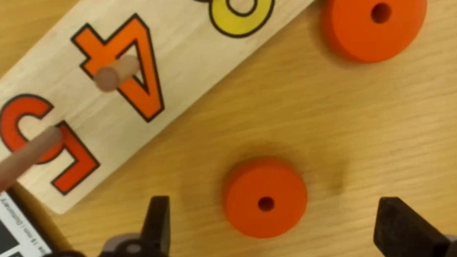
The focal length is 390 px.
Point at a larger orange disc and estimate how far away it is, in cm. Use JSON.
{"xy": [363, 28], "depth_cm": 14.3}
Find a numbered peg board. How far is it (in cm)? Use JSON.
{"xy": [189, 70], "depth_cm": 14.3}
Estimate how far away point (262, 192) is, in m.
0.164
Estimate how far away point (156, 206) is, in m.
0.142
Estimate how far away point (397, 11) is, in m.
0.141
